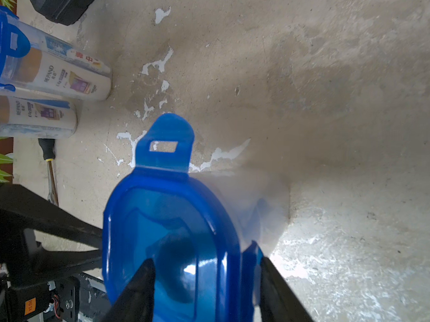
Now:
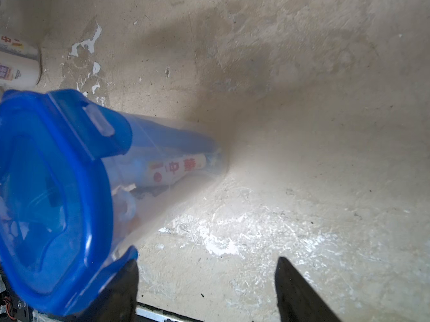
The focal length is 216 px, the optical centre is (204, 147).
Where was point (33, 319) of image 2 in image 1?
[78, 321]
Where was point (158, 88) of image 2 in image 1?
[226, 105]
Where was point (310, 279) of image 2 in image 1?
[396, 316]
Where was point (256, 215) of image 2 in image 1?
[330, 238]
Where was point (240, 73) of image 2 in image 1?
[317, 93]
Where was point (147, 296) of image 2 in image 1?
hidden
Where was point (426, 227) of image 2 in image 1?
out of view
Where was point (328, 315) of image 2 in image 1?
on the gripper
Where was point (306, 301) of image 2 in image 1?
on the gripper
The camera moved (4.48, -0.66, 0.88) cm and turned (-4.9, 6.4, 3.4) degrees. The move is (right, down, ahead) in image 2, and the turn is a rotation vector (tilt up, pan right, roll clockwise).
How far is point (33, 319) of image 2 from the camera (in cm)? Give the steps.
Same point in image 1: (78, 321)
Lens distortion: small, but non-square pixels can throw off triangulation
Depth by eye ≈ 37.5 cm
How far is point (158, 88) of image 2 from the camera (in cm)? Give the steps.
Same point in image 1: (226, 105)
Lens distortion: small
Without the rotation = (226, 105) rotated by (4.9, -6.4, -3.4) degrees = (199, 85)
Disparity in x = 199 − 158 = 41 px
Pixels from centre = 199 − 204 = -5 px
Depth = (focal length × move right − pixels from centre × move ahead) / disparity = (216 × 4.48 − (-5) × 0.88) / 41 = (967.68 − (-4.4)) / 41 = 972.08 / 41 = 23.7 cm
